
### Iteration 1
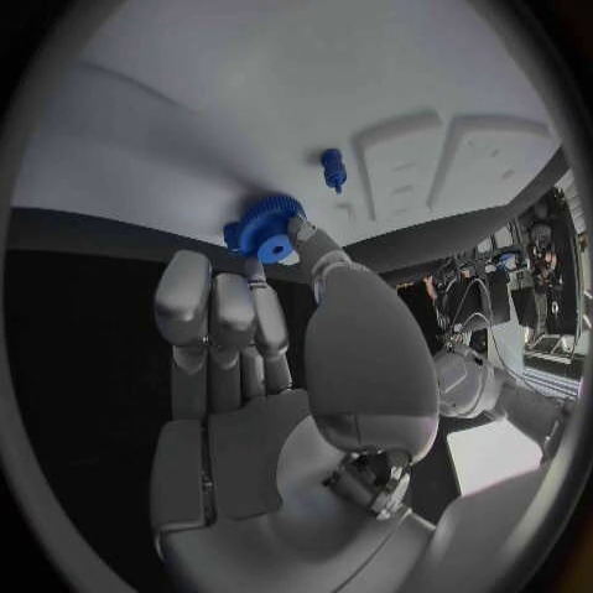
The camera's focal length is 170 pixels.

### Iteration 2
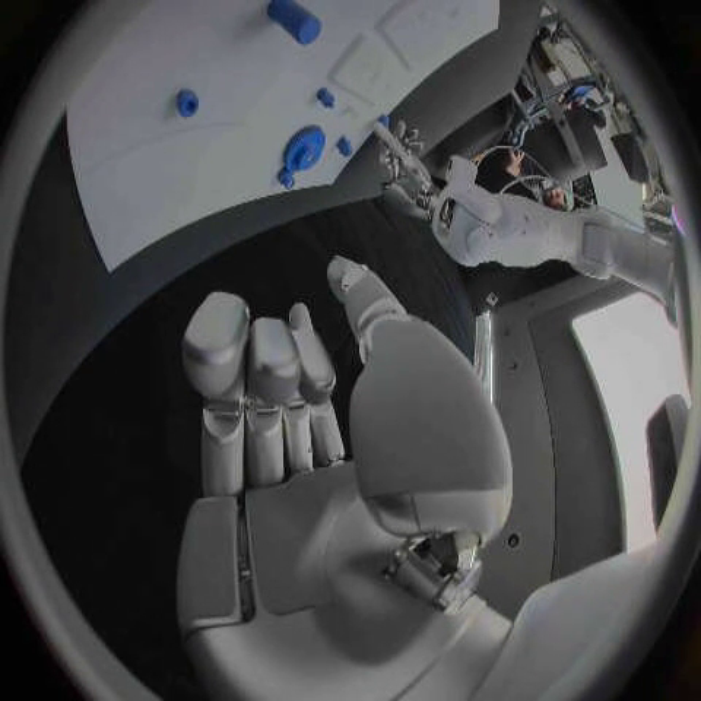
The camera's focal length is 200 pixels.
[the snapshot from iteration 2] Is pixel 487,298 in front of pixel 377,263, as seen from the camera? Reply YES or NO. NO
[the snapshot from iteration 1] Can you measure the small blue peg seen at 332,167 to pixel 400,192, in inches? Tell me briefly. Just about 3.0 inches.
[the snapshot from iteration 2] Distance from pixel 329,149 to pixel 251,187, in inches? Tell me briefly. Close to 5.1 inches.
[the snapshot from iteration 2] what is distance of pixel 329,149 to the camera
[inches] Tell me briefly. 9.6 inches from the camera.
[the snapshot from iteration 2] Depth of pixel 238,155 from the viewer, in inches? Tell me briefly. About 5.8 inches from the camera.
